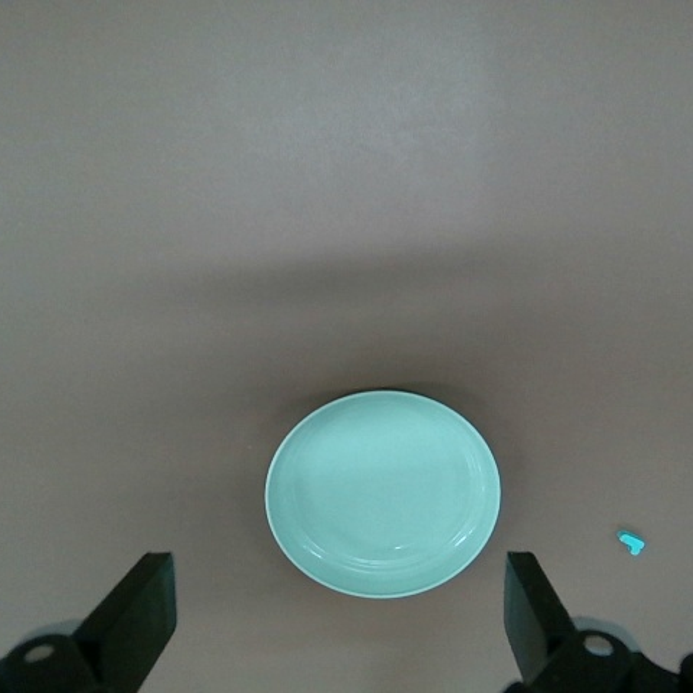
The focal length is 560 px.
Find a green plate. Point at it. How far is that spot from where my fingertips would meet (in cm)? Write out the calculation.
Where the fingertips would meet: pixel (341, 564), depth ≈ 16.4 cm
Green plate: pixel (383, 484), depth ≈ 48.9 cm
Ahead = object depth - fingertip depth = 48.9 - 16.4 = 32.5 cm
Right of the fingertips ≈ 1.6 cm
Down from the fingertips ≈ 5.2 cm
Distance = sqrt(ahead^2 + right^2 + down^2) = sqrt(32.5^2 + 1.6^2 + 5.2^2) = 33.0 cm
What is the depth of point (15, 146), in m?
0.407
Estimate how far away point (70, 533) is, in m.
0.501
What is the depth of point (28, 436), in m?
0.473
